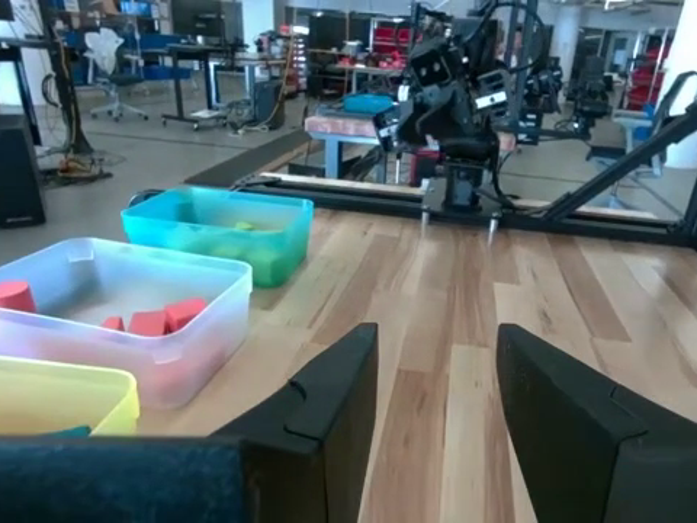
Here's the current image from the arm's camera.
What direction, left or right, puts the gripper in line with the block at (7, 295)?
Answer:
Confirmed: left.
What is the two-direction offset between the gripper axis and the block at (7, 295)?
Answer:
The gripper should go 0.295m left and 0.079m down.
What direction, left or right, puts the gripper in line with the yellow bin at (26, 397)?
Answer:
Confirmed: left.
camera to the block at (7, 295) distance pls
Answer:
About 0.335m from the camera.
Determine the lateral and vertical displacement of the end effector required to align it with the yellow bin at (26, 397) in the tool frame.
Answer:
Go 0.225m left and 0.106m down.
